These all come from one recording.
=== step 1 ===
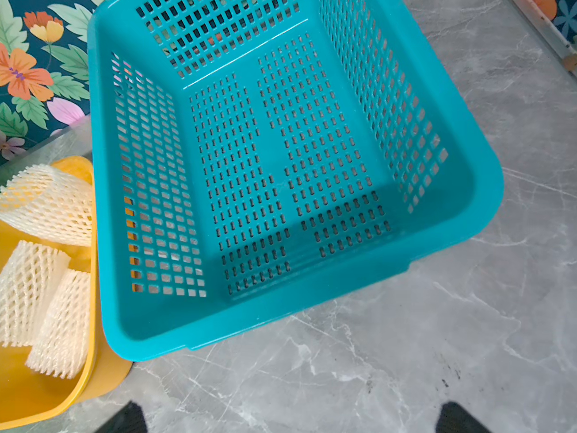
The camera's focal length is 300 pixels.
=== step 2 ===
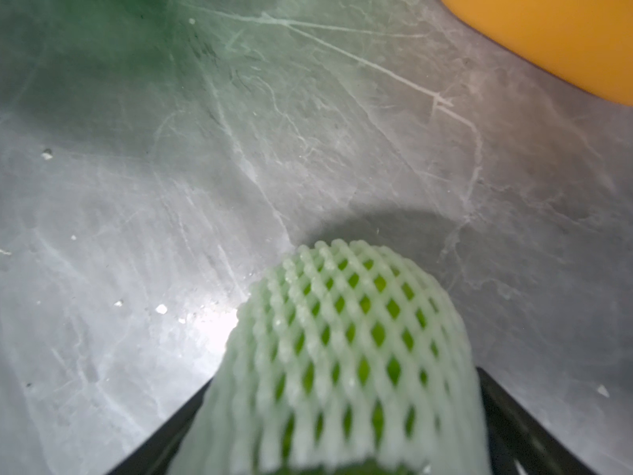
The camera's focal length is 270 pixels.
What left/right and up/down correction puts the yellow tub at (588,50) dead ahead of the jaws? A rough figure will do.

Right by 9cm, up by 10cm

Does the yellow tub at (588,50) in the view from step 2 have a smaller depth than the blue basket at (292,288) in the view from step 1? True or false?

True

